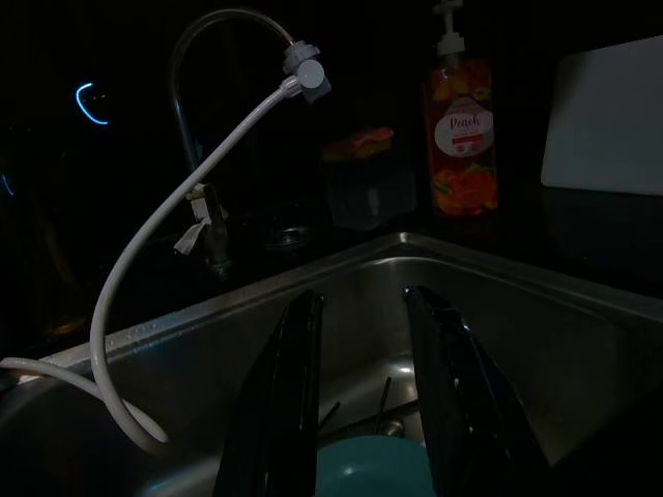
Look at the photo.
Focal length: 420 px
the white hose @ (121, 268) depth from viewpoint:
37.3 centimetres
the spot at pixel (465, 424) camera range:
6.7 centimetres
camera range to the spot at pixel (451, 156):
56.1 centimetres
